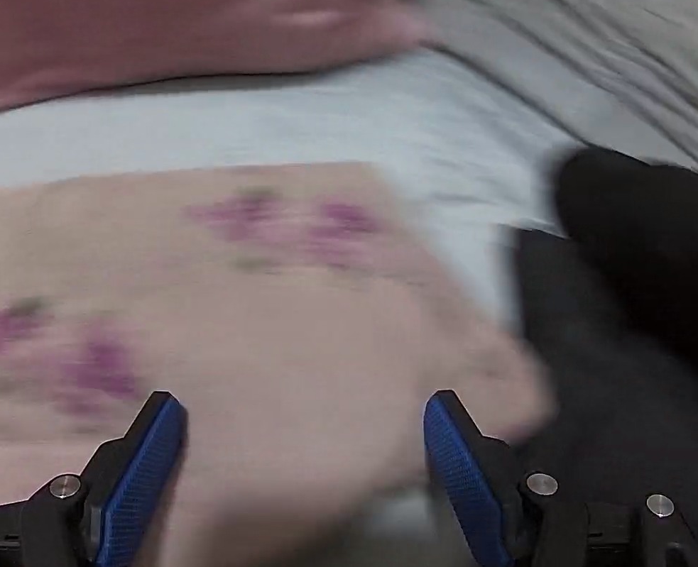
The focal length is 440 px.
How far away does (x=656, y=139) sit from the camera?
1.057ft

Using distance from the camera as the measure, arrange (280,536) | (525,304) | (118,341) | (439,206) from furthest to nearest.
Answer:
(439,206) → (525,304) → (118,341) → (280,536)

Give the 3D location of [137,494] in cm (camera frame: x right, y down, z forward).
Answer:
(-4.3, 4.5, 7.6)

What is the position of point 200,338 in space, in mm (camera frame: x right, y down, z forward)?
(-46, 17, 130)

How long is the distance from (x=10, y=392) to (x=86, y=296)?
0.140 ft

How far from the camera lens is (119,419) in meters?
0.10

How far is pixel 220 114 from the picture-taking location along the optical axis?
242 millimetres

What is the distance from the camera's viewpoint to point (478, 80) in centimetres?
42.0

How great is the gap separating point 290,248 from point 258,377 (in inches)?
2.31

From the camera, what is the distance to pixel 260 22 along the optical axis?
0.25 metres

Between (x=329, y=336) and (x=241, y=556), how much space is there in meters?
0.08

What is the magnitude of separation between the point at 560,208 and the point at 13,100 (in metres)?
0.37

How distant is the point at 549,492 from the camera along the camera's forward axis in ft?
0.24

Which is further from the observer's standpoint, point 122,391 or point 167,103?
point 167,103

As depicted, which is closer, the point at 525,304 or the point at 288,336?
the point at 288,336

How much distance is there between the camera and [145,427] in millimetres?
89

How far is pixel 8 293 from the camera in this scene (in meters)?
0.12

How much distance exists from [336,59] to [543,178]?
0.20 metres

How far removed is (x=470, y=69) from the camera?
425 mm

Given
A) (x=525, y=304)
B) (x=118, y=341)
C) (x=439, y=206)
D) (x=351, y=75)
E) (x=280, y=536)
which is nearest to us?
(x=280, y=536)

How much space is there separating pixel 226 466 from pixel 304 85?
0.28 metres

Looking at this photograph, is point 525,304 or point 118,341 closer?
point 118,341

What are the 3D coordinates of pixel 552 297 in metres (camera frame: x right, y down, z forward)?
(0.106, 0.007, 0.210)
